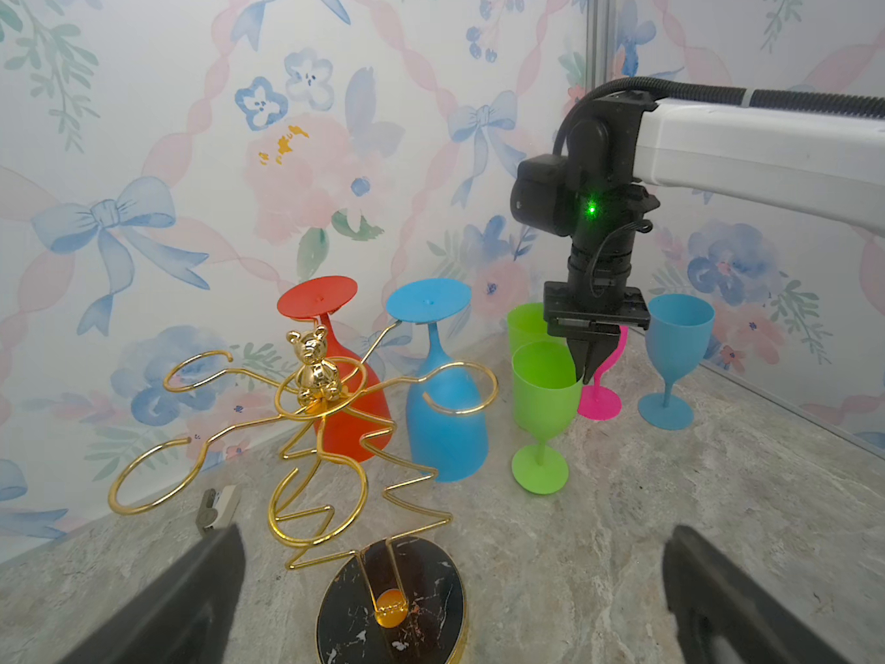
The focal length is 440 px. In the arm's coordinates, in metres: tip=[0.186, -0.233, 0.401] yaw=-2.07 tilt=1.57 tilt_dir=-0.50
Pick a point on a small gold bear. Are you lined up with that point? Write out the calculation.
Small gold bear: pixel (320, 377)
Going straight down, the gripper lands: below the image
Offset right in the image ~ -0.098 m
Offset up in the image ~ 0.197 m
Image right, in the arm's axes = (cos(yaw), sin(yaw)) = (cos(-2.07), sin(-2.07)) = (-0.479, -0.878)
Image up, in the arm's axes = (-sin(yaw), cos(yaw)) = (0.878, -0.479)
Move = offset right * image right + offset up * image up = -0.098 * (-0.479, -0.878) + 0.197 * (0.878, -0.479) = (0.220, -0.008) m
New position = tip + move = (0.186, -0.233) + (0.220, -0.008) = (0.406, -0.241) m
Distance to move = sqrt(0.220**2 + (-0.008)**2) = 0.220 m
Lined up (within 0.02 m)? 0.220 >= 0.02, so no
